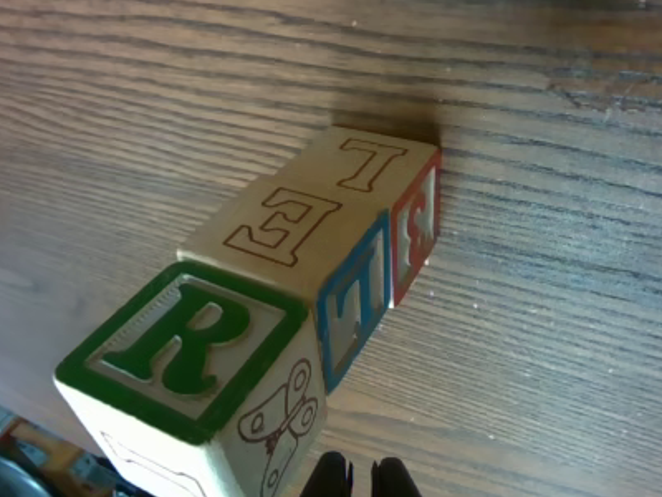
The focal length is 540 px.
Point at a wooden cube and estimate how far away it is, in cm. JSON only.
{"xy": [191, 385], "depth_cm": 7.9}
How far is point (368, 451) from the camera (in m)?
0.249
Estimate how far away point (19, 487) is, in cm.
179.7
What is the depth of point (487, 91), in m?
0.115
